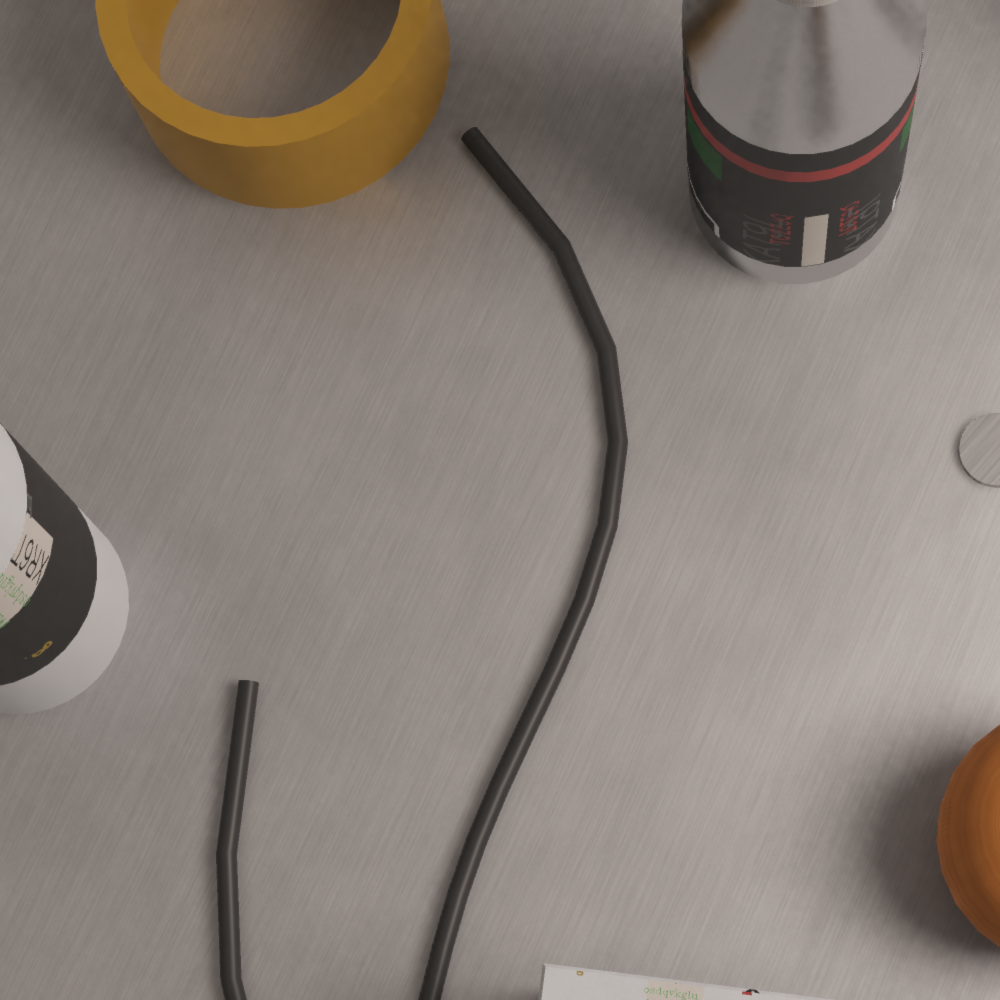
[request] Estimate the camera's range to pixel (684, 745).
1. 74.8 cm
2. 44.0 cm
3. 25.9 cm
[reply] 1.
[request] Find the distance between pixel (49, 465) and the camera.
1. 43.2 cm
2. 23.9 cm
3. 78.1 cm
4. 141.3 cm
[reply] 3.
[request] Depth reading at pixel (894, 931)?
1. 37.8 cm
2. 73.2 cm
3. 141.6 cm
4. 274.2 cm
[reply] 2.
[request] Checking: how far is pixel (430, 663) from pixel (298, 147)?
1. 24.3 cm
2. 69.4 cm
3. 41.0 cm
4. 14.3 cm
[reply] 4.
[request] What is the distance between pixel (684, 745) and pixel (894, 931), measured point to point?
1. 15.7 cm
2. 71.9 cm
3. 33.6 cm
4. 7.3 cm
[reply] 4.
